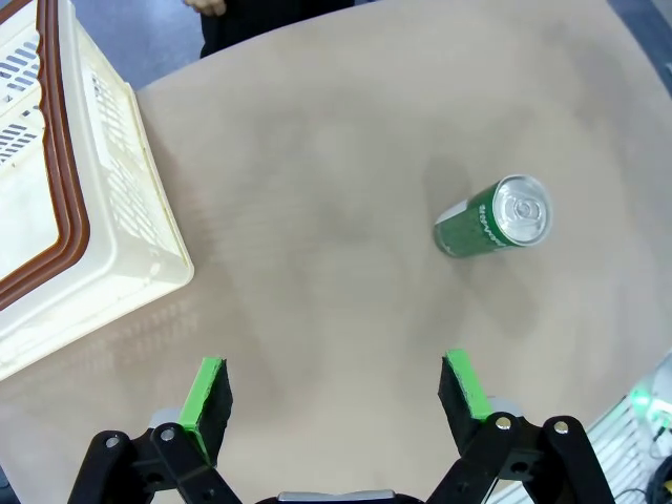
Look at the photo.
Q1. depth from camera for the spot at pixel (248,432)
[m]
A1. It's 0.345 meters away.

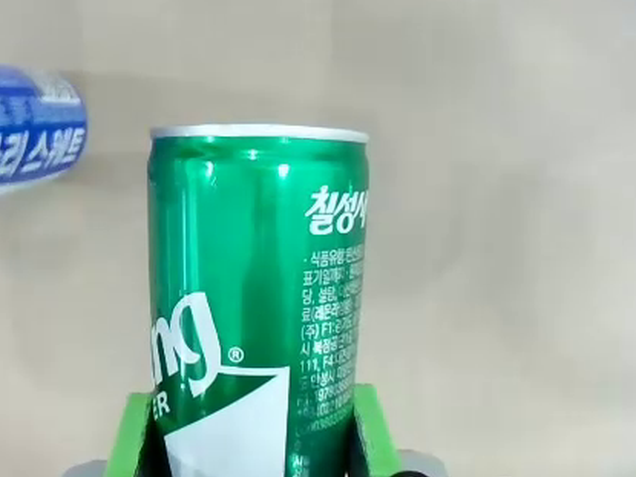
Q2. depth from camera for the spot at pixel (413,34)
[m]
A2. It's 0.232 meters away.

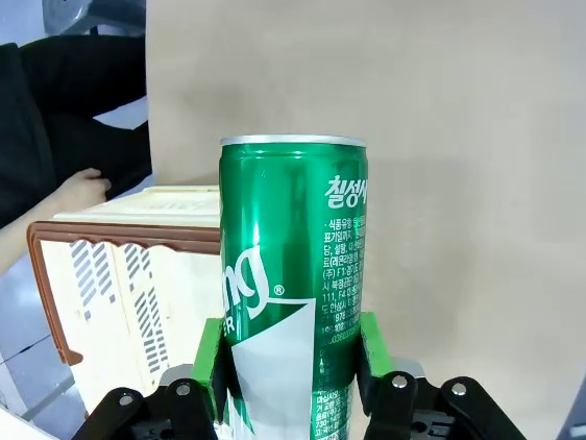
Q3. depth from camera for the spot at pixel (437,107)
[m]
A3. It's 0.361 meters away.

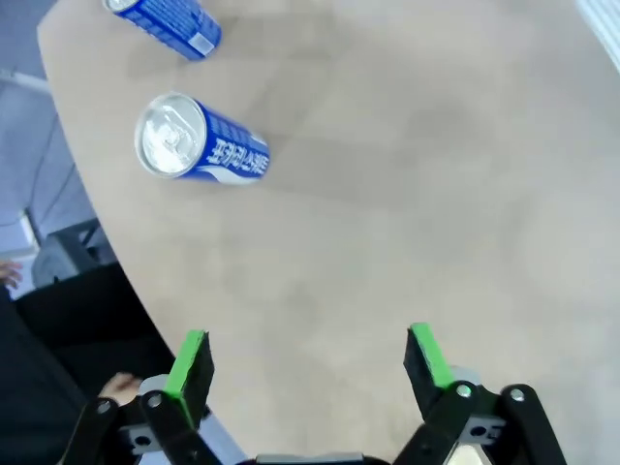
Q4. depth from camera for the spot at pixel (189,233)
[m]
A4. It's 0.343 meters away.

